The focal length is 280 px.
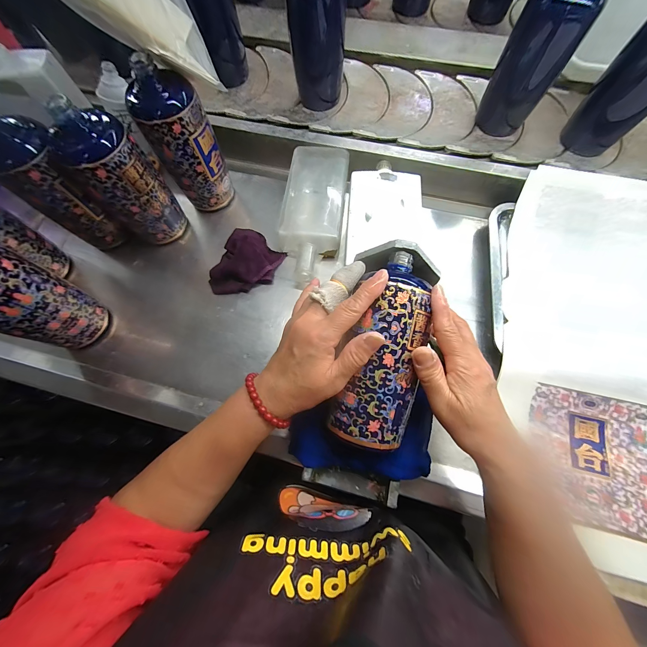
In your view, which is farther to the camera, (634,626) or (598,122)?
(634,626)

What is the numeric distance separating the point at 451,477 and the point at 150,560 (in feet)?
1.187

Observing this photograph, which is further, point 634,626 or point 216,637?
point 634,626

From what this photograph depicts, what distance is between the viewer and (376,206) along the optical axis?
1.316ft

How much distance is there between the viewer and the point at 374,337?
9.08 inches

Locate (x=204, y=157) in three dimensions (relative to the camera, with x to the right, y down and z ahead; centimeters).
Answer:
(-16.0, -22.3, 37.2)

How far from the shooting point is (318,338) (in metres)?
0.233

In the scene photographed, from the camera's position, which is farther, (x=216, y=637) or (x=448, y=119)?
(x=448, y=119)

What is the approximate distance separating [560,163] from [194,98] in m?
0.533

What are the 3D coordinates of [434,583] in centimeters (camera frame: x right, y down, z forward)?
(8.6, 20.0, 21.3)

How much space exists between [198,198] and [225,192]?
0.044m

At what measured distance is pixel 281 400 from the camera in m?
0.243

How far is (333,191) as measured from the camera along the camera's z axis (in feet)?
1.351

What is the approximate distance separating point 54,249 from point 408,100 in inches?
24.47

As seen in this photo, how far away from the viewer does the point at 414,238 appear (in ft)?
1.310

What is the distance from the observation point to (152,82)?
0.315m

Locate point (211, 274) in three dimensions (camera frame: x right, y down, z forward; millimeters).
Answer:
(-161, -71, 398)

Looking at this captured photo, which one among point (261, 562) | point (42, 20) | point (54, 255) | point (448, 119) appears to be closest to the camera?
point (261, 562)

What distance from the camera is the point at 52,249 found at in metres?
0.402

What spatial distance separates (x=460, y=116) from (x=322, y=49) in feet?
0.827

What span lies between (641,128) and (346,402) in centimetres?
66.3

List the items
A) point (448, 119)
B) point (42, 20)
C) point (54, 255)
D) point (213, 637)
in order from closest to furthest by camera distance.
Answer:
point (213, 637) < point (54, 255) < point (448, 119) < point (42, 20)

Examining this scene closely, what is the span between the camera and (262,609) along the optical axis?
0.187 metres
